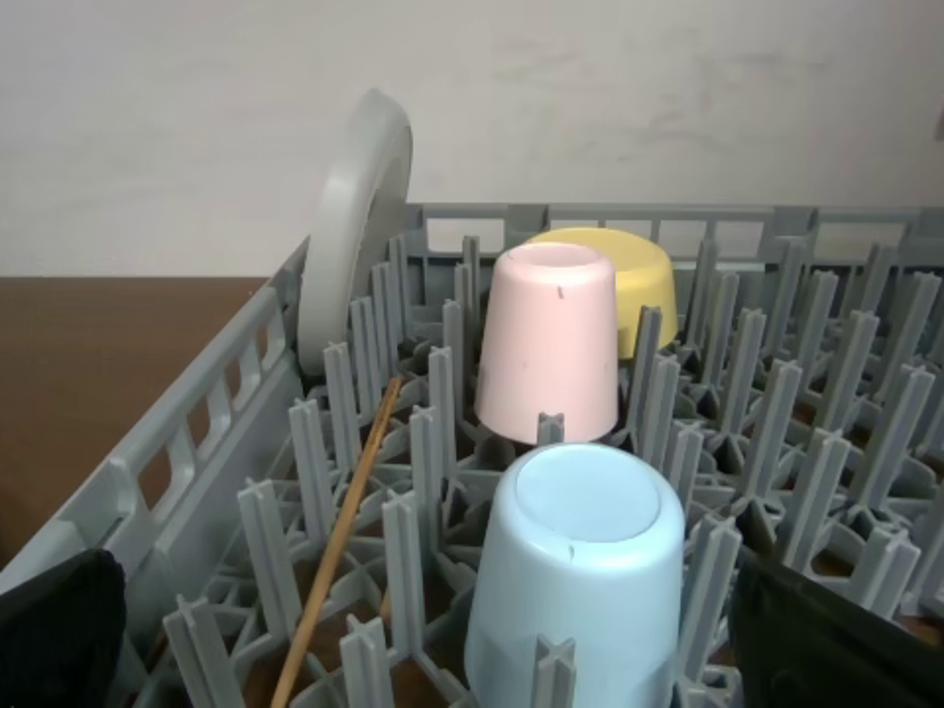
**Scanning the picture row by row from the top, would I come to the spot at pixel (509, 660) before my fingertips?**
no

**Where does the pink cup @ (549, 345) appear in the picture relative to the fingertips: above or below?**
above

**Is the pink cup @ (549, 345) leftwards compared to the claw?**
no

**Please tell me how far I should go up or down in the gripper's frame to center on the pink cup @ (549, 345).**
down by 4.8 cm

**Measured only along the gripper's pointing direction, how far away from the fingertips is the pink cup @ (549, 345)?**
19.9 cm

